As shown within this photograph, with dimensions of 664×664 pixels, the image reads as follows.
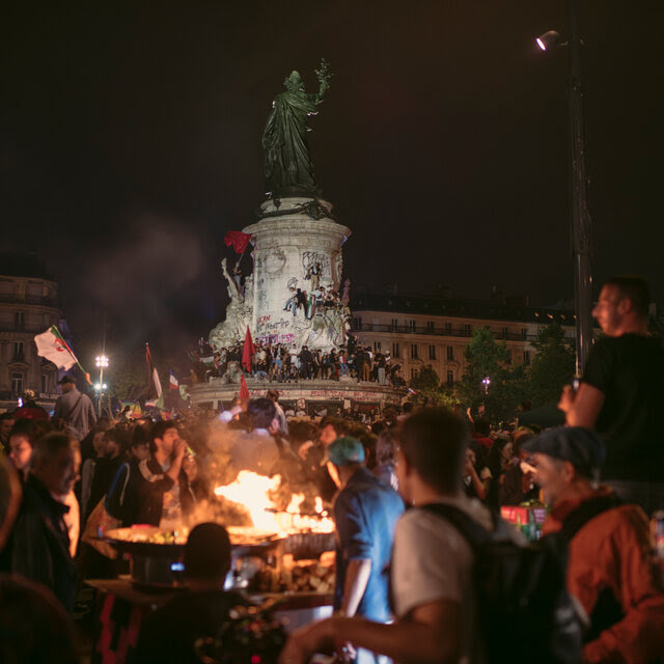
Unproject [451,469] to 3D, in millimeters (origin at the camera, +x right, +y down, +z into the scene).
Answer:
(435, 499, 3107)

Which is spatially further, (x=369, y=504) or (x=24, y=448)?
(x=24, y=448)

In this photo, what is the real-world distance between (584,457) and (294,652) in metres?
1.94

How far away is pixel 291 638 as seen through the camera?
3.03 m

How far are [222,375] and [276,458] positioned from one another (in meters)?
42.8

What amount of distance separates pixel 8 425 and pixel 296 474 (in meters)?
5.93

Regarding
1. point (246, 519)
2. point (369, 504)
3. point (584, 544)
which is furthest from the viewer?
point (246, 519)

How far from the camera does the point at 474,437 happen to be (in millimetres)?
13430

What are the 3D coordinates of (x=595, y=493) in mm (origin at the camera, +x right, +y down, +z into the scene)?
(1310, 803, 4262)

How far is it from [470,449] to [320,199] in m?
42.2

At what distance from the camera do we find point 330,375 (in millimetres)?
48219

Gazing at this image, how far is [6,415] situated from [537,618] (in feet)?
37.7

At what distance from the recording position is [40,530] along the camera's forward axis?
5.28 meters

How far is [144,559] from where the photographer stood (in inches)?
235

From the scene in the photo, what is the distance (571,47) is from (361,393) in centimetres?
3691

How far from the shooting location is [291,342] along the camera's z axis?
50.3 meters

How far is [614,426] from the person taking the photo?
17.1 feet

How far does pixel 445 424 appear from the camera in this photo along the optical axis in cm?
318

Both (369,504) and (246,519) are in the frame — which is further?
(246,519)

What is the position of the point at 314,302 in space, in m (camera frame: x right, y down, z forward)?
(-1.00, -1.73, 50.06)

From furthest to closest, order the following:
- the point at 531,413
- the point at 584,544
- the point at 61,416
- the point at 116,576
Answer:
the point at 531,413, the point at 61,416, the point at 116,576, the point at 584,544

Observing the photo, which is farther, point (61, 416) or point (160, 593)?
point (61, 416)

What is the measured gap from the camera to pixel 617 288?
5410 mm
